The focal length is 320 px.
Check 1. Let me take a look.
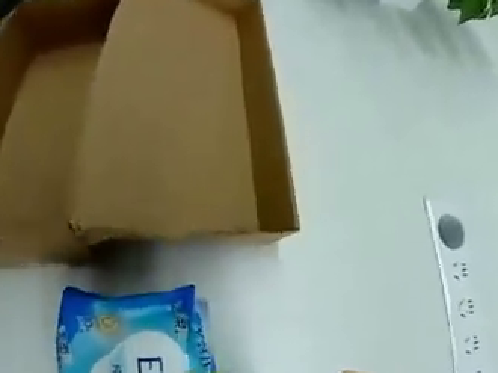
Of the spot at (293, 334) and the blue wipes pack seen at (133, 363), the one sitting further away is the spot at (293, 334).
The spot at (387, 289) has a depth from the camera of 0.263 m.
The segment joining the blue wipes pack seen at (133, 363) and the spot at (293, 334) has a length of 0.130 m.
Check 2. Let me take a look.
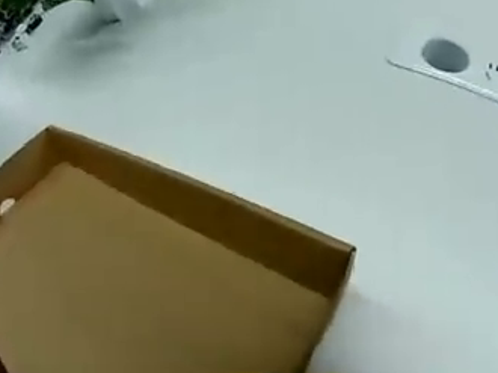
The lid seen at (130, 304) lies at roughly 0.163 m from the camera.
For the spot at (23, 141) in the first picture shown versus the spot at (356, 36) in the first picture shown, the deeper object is the spot at (356, 36) in the first picture shown.
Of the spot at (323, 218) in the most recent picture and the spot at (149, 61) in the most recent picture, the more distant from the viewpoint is the spot at (149, 61) in the most recent picture.
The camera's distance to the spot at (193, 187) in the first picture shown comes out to 0.238 m.
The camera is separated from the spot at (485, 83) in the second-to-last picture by 0.437 m.
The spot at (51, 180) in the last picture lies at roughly 0.263 m from the camera.
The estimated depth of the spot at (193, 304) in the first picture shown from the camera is 0.206 m.
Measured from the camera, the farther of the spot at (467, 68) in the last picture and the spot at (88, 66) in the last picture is the spot at (88, 66) in the last picture.
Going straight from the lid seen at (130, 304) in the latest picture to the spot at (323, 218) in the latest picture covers 0.126 m.
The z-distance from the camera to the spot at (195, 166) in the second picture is 0.245 m.
